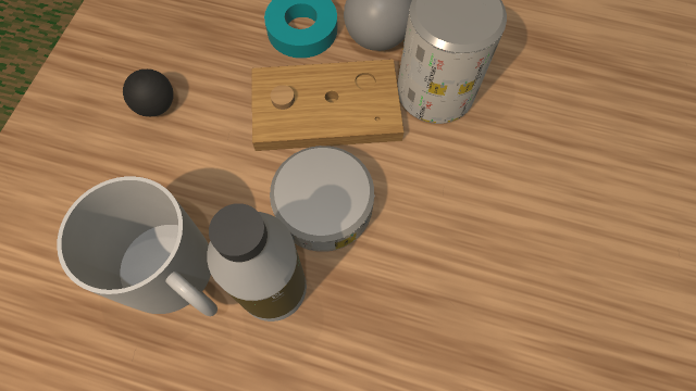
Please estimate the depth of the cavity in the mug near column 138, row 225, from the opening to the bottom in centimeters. 8.8
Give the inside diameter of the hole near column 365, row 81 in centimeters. 1.9
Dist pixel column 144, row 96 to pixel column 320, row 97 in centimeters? 15.3
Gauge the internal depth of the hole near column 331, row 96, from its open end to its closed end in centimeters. 1.3
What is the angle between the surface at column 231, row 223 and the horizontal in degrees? 0
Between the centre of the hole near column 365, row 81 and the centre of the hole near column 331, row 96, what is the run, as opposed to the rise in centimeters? 3.6
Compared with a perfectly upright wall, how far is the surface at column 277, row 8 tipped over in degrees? 90
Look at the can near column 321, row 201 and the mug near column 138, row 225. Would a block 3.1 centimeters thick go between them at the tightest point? yes
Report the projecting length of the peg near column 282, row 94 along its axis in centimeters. 0.8
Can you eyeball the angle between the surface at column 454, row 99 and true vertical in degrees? 0
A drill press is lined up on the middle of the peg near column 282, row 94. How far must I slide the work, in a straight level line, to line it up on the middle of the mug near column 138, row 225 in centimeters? 17.7
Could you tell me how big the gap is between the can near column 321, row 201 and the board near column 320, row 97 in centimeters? 1.6
